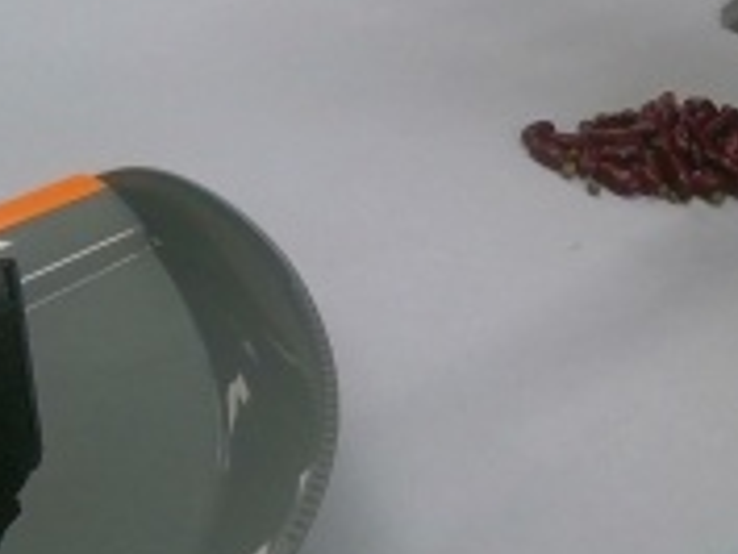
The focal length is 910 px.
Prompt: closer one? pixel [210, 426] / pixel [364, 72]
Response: Of the two, pixel [210, 426] and pixel [364, 72], the one nearest the camera is pixel [210, 426].

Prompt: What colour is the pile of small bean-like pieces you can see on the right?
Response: Dark red

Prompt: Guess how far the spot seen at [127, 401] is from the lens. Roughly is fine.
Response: The range from the camera to the spot seen at [127, 401] is 21 cm.

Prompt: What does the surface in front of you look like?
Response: A plain, pale grey or white surface

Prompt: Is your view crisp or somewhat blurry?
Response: Somewhat blurry

